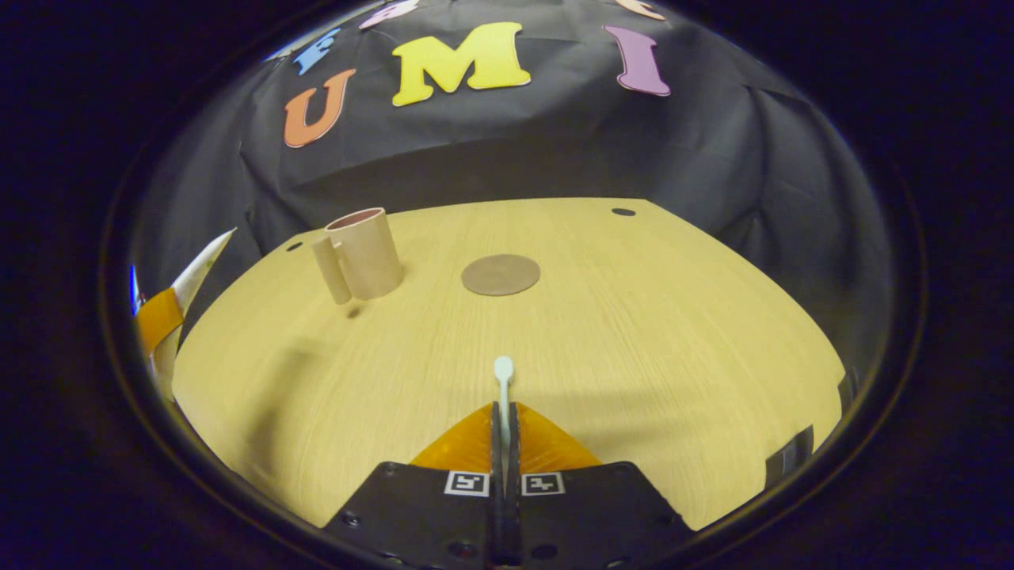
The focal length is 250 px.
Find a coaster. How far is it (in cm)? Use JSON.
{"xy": [501, 274], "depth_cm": 29.7}
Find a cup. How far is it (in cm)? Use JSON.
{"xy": [360, 253], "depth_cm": 24.1}
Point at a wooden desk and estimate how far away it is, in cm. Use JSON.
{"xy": [633, 333], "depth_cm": 19.9}
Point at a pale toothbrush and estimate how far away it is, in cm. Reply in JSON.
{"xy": [503, 376], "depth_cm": 16.3}
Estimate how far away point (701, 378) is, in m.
0.146
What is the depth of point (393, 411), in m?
0.148
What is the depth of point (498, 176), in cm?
56.2
